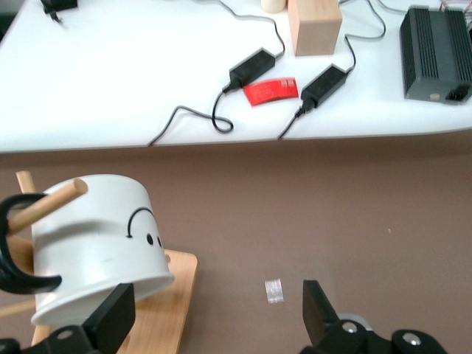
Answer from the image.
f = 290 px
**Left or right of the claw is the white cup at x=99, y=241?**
left

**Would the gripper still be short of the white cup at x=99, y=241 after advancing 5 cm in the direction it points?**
nope

